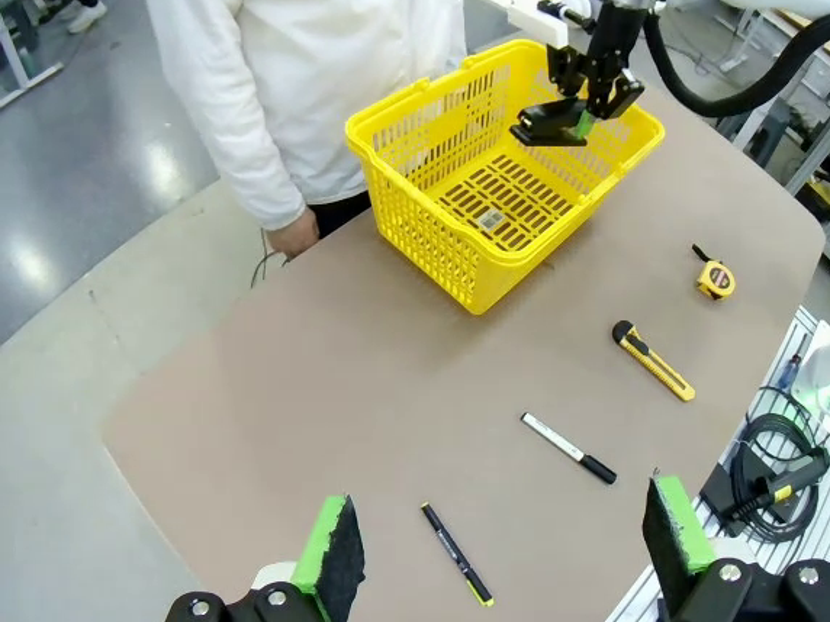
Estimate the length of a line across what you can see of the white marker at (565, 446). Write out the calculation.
Real size ~ 13.7 cm
Edge pixels: (522, 416), (614, 480)
Size in the image = sqrt((614 - 522)**2 + (480 - 416)**2) = 112 px
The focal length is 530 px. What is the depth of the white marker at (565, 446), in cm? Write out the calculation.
Distance from the camera = focal length * real size / size in the image = 530 * 13.7 / 112 = 64.8 cm
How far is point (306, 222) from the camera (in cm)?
71.3
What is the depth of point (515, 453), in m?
0.605
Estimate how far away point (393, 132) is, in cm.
60.1
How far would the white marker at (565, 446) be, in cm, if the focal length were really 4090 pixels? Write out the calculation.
Distance from the camera = focal length * real size / size in the image = 4090 * 13.7 / 112 = 500.3 cm
